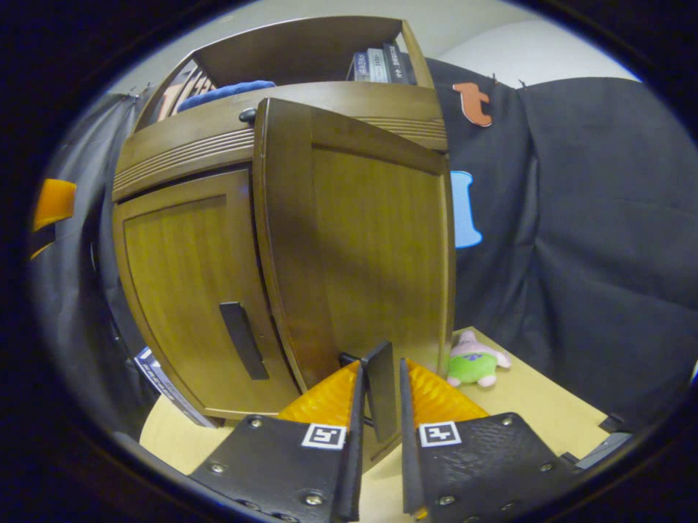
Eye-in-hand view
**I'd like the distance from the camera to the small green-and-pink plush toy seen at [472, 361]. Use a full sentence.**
The small green-and-pink plush toy seen at [472, 361] sits 48.5 cm from the camera.

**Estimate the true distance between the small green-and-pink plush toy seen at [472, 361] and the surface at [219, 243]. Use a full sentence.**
The surface at [219, 243] lies at a distance from the small green-and-pink plush toy seen at [472, 361] of about 61.3 cm.

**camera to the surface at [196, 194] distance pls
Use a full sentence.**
The camera is separated from the surface at [196, 194] by 24.5 cm.

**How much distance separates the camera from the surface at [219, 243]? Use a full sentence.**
The range from the camera to the surface at [219, 243] is 26.6 cm.

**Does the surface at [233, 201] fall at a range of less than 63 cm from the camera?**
yes

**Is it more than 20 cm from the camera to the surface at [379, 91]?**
yes

